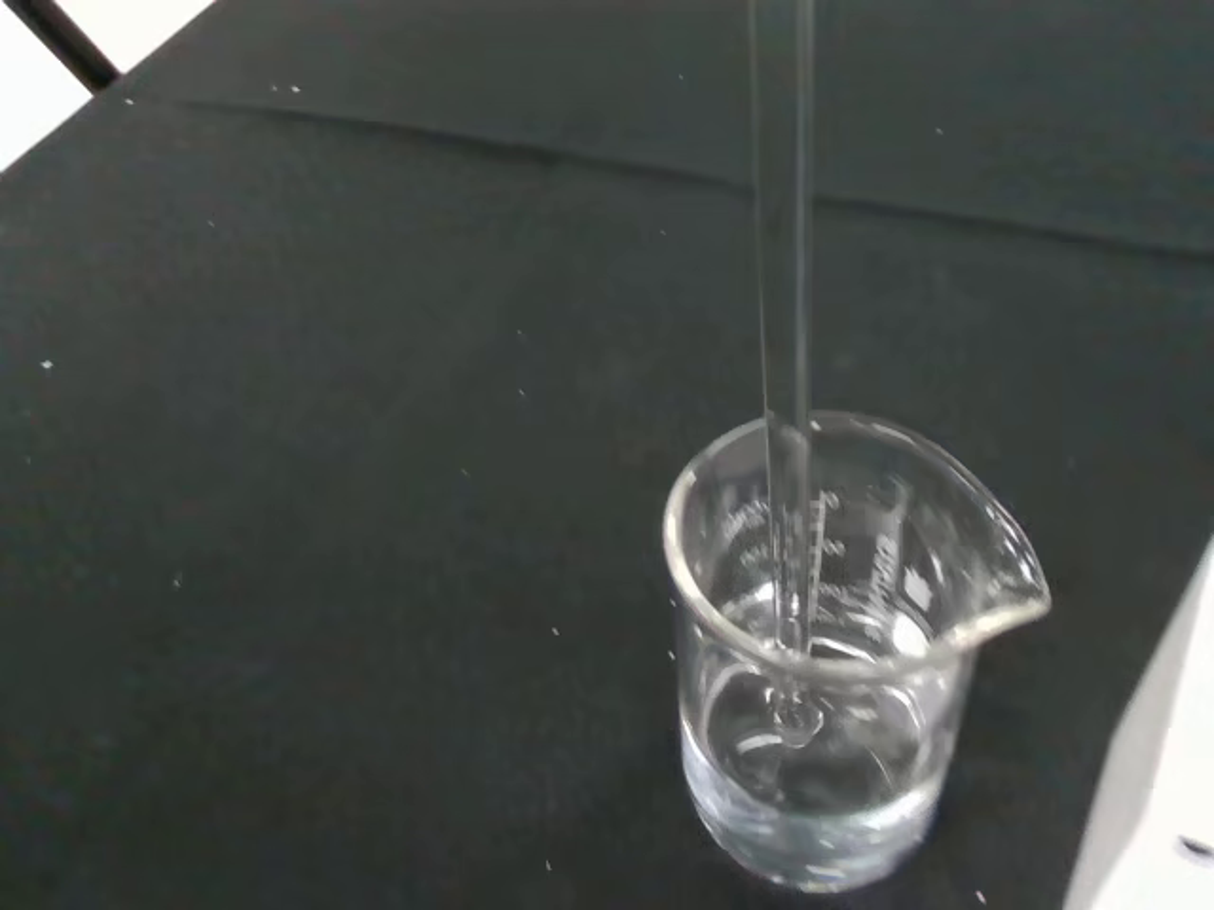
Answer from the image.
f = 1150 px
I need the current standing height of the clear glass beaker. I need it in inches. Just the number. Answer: 3.9
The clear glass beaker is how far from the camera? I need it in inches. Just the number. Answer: 9.5
